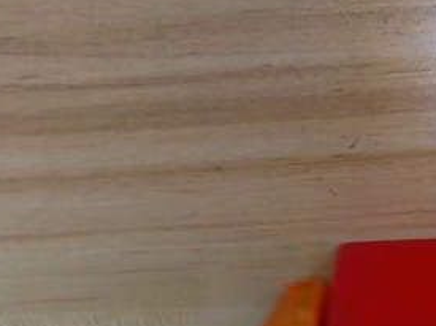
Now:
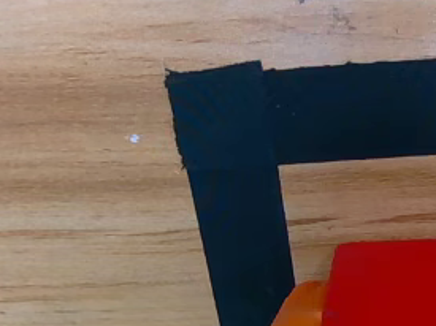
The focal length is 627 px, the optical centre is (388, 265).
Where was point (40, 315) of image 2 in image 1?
out of view
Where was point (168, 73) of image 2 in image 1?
out of view
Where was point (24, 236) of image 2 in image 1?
out of view
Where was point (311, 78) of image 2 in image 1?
out of view
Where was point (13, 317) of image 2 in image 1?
out of view
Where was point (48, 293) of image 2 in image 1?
out of view
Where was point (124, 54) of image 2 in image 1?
out of view
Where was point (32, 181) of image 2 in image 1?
out of view
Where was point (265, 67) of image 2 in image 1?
out of view
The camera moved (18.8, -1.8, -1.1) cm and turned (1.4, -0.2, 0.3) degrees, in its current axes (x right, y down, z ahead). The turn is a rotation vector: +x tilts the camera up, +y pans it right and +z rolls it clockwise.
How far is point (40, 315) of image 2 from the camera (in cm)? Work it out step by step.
In image 1: out of view, so can't triangulate
Estimated depth ≈ 15.2 cm
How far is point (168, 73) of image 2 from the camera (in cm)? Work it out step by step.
In image 1: out of view, so can't triangulate
Estimated depth ≈ 12.6 cm
